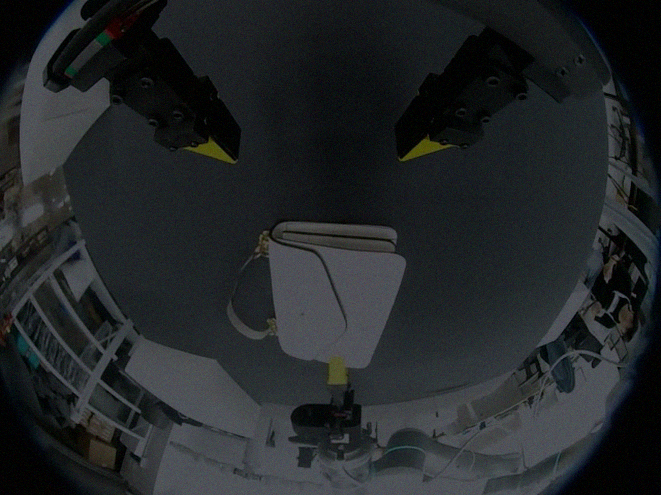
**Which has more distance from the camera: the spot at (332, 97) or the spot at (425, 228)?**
The spot at (425, 228) is further.

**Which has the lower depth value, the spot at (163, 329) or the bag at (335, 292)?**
The bag at (335, 292).

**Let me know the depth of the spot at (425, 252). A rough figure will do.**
Around 10 inches.

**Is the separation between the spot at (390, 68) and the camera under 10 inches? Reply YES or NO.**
YES.

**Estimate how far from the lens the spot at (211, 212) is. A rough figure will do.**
I'd say 10 inches.

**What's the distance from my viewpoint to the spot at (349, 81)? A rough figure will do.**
Depth: 7 inches.

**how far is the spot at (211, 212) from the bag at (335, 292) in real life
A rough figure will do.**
I'd say 7 inches.

